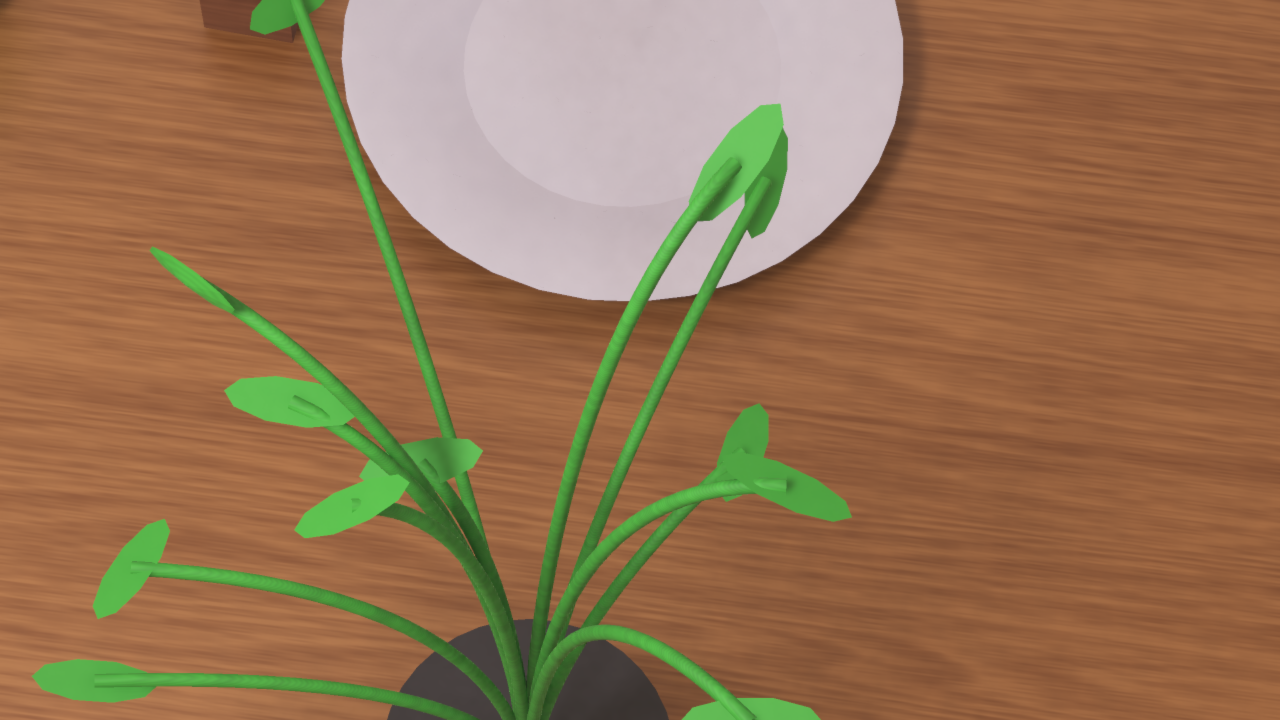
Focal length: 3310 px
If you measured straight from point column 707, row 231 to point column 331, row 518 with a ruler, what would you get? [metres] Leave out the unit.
0.374

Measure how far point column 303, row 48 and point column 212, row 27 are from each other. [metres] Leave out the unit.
0.034

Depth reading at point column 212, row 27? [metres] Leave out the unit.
1.217

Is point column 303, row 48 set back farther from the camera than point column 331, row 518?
yes

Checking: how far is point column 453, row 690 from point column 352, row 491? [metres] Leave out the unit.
0.212

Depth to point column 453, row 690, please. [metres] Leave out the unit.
1.028

